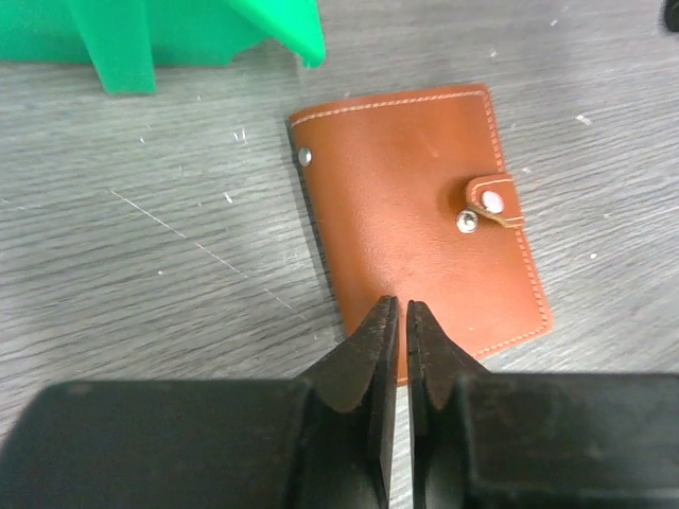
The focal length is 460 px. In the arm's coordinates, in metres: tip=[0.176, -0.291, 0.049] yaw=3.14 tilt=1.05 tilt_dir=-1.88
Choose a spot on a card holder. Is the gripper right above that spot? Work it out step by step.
Card holder: pixel (413, 195)
Going straight down, the gripper lands at: (361, 310)
Error right in the image ≈ 0.011 m
Error up in the image ≈ 0.042 m
Image right, in the arm's axes = (cos(yaw), sin(yaw)) = (cos(3.14), sin(3.14)) = (-1.000, 0.002)
Image up, in the arm's axes = (-sin(yaw), cos(yaw)) = (-0.002, -1.000)
Move = error right · image right + error up · image up = 0.011 · (-1.000, 0.002) + 0.042 · (-0.002, -1.000) = (-0.011, -0.042) m
Goal = tip + move = (0.176, -0.291) + (-0.011, -0.042) = (0.165, -0.333) m
Distance to move = √((-0.011)² + (-0.042)²) = 0.043 m
Lined up (within 0.02 m)? 0.043 ≥ 0.02, so no
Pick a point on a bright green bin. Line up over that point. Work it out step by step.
Bright green bin: pixel (132, 36)
Going straight down, the gripper lands at: (361, 310)
Error right in the image ≈ -0.078 m
Error up in the image ≈ 0.068 m
Image right, in the arm's axes = (cos(yaw), sin(yaw)) = (cos(3.14), sin(3.14)) = (-1.000, 0.002)
Image up, in the arm's axes = (-sin(yaw), cos(yaw)) = (-0.002, -1.000)
Move = error right · image right + error up · image up = -0.078 · (-1.000, 0.002) + 0.068 · (-0.002, -1.000) = (0.078, -0.068) m
Goal = tip + move = (0.176, -0.291) + (0.078, -0.068) = (0.254, -0.359) m
Distance to move = √(0.078² + (-0.068)²) = 0.103 m
Lined up before moving (within 0.02 m)? 0.103 ≥ 0.02, so no
